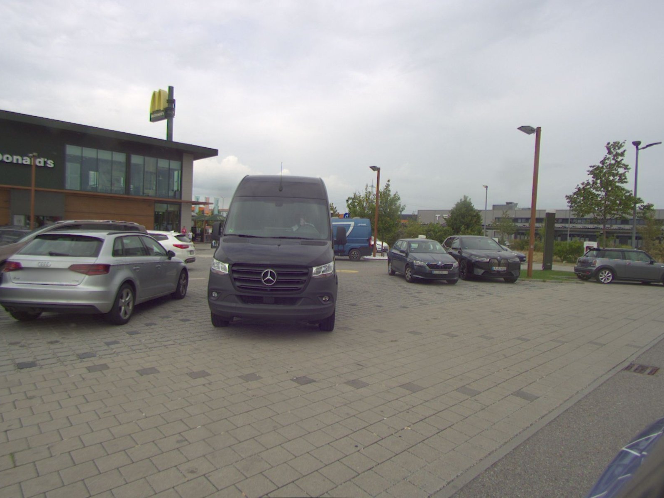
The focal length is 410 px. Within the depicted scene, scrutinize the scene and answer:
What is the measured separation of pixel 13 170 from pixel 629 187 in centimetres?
4006

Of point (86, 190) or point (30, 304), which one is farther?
point (86, 190)

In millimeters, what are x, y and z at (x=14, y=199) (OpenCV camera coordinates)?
(-24266, -3630, 29849)

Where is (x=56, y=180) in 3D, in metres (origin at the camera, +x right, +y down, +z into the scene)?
(-22.84, -5.47, 32.66)

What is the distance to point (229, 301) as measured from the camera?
5.69 m

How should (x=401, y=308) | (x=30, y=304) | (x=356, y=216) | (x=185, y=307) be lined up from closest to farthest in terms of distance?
(x=30, y=304), (x=185, y=307), (x=401, y=308), (x=356, y=216)

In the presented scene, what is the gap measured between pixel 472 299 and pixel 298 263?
20.5ft

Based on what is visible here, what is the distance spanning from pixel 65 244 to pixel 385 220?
23294mm

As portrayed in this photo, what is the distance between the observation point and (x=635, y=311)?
9959 millimetres

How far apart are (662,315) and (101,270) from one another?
11159mm

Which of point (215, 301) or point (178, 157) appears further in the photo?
point (178, 157)

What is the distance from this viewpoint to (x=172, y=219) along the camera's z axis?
48.6 m

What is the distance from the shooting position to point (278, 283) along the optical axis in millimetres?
5645

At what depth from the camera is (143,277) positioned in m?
6.86

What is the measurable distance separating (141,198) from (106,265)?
116ft

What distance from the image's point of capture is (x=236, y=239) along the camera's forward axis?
622 cm

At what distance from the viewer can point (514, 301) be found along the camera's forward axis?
10.6 metres

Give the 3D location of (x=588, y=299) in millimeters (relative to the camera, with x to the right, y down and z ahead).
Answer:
(6904, 1294, 11655)

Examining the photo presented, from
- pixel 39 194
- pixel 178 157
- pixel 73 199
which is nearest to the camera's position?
pixel 39 194

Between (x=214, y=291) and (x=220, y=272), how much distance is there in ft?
0.93

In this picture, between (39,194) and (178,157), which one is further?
(178,157)

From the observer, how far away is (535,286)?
1440 cm

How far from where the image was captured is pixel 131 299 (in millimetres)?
6498
